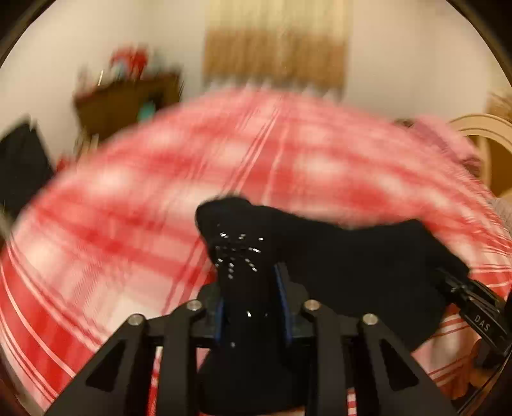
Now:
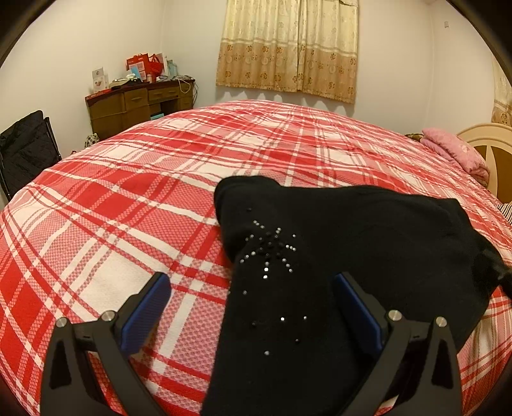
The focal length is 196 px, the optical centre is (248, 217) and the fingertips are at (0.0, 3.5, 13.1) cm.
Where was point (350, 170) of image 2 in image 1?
[330, 178]
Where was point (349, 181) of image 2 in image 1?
[326, 194]
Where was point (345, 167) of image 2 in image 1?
[325, 175]
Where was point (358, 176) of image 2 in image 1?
[337, 185]
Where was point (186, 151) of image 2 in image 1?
[173, 170]
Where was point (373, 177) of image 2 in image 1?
[353, 185]
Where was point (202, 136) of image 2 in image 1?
[187, 150]
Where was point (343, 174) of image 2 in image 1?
[322, 184]
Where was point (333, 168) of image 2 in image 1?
[313, 177]
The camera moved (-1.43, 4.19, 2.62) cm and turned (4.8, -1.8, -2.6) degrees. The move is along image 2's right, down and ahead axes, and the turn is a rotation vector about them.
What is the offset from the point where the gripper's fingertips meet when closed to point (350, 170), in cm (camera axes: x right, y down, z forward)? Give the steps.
In image 1: (330, 178)
Lens distortion: too large to triangulate
Depth by eye ≈ 26.7 cm
Right of the camera ≈ 15.6 cm
Down from the camera ≈ -7.4 cm
From the fingertips = (right, down, depth) − fingertips = (15.6, -7.4, 26.7) − (0.0, 3.5, 13.1) = (15.6, -10.9, 13.6) cm
Between the fingers? no
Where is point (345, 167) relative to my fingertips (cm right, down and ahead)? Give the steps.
In image 1: (325, 175)
Lens distortion: too large to triangulate
Depth by eye ≈ 27.3 cm
Right of the camera ≈ 15.2 cm
Down from the camera ≈ -7.8 cm
From the fingertips = (right, down, depth) − fingertips = (15.2, -7.8, 27.3) − (0.0, 3.5, 13.1) = (15.2, -11.3, 14.2) cm
Between the fingers? no
